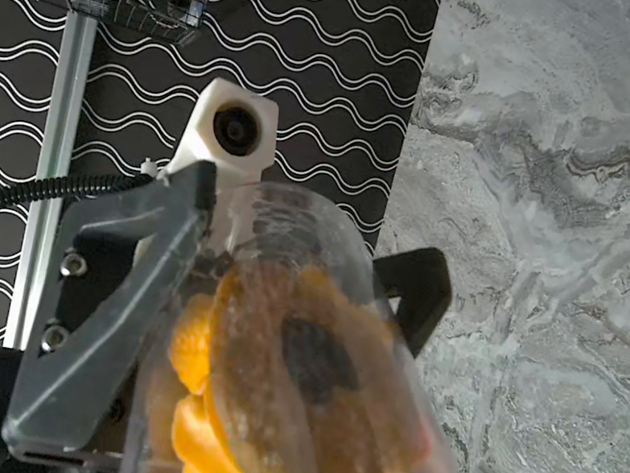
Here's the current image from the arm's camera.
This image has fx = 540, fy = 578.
### For this image, determine the depth of pixel 504,356. I need it in centimetres.
Roughly 47.1 cm from the viewpoint.

### Please compare pixel 417,31 and pixel 9,471 and say which is nearer to the camera.
I'd say pixel 9,471.

### Which sits in front relative to the camera, pixel 127,307 or pixel 451,87?
Looks like pixel 127,307.

### how far away is pixel 127,307 from pixel 451,87
I need it in centimetres.
53.7 cm or so.

### distance from camera to pixel 55,167 (centimetres)?
Around 55.4 cm.

### Checking: how far is pixel 504,356 from pixel 9,471 (centimetres)?
About 38.3 cm apart.

